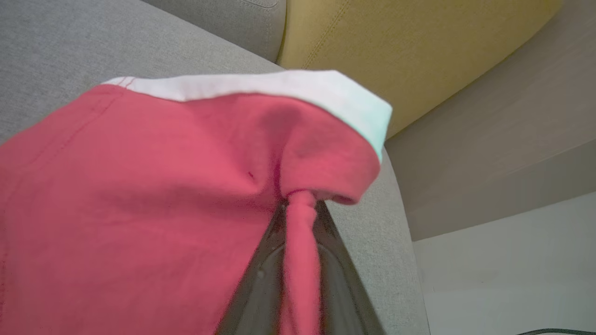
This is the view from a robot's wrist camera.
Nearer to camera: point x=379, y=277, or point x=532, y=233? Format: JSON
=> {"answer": "point x=379, y=277"}
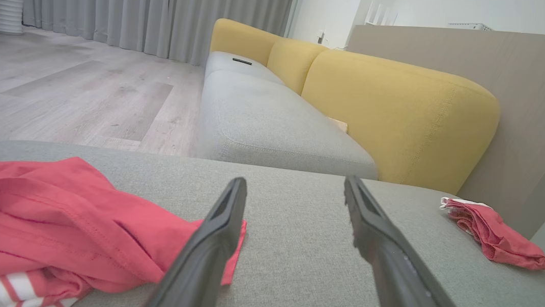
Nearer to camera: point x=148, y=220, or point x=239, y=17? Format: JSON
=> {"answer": "point x=148, y=220"}
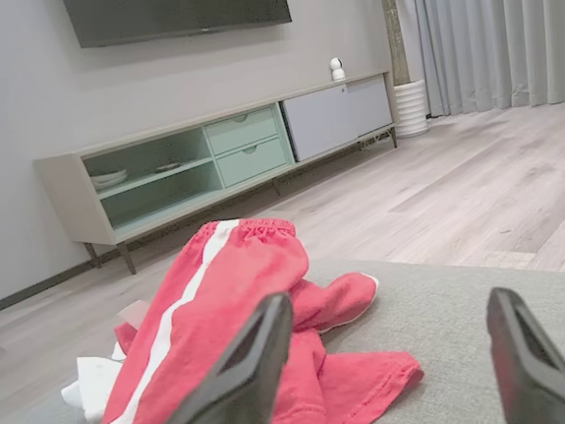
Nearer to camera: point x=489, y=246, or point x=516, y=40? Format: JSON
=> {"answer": "point x=489, y=246"}
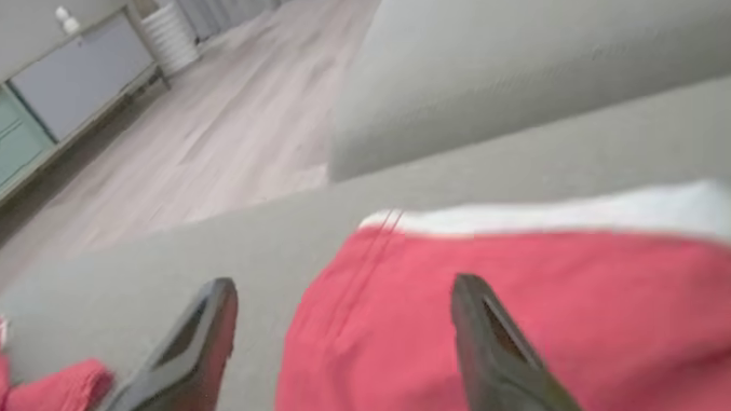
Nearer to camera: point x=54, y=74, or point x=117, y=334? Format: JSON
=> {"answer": "point x=117, y=334"}
